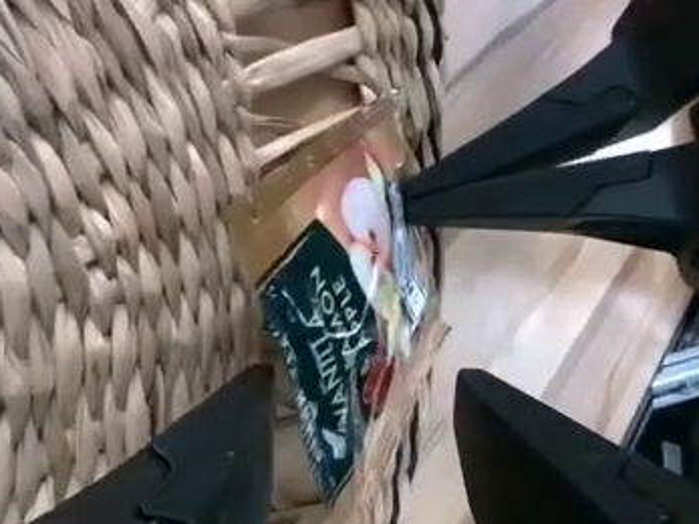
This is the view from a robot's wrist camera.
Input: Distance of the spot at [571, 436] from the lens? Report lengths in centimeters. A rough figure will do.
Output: 8 centimeters
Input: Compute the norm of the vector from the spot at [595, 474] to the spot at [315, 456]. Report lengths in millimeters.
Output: 70 millimeters
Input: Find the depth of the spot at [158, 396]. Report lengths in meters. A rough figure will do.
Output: 0.11 meters
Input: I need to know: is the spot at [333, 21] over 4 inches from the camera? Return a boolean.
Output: True
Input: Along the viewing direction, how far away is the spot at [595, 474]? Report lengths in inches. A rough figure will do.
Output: 3 inches
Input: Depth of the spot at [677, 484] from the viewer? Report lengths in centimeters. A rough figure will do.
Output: 7 centimeters
